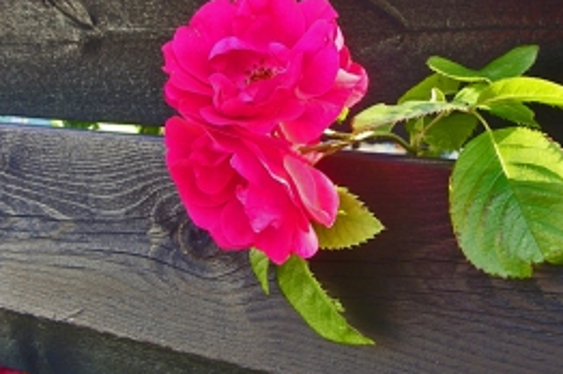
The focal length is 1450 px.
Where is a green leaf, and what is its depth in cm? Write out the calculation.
Location: (514, 203)
Opposite edges: (503, 130), (527, 276)
Size in pixels = sqrt((527 - 503)^2 + (276 - 130)^2) = 148 px
True size ≈ 5.0 cm
Distance = focal length * true size / size in pixels = 1450 * 5.0 / 148 = 49.0 cm
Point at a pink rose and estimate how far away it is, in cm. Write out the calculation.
Location: (263, 65)
Opposite edges: (166, 56), (366, 76)
Size in pixels = sqrt((366 - 166)^2 + (76 - 56)^2) = 201 px
True size ≈ 6.8 cm
Distance = focal length * true size / size in pixels = 1450 * 6.8 / 201 = 49.1 cm
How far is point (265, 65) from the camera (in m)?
0.488
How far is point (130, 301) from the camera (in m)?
0.627
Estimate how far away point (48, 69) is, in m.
0.701
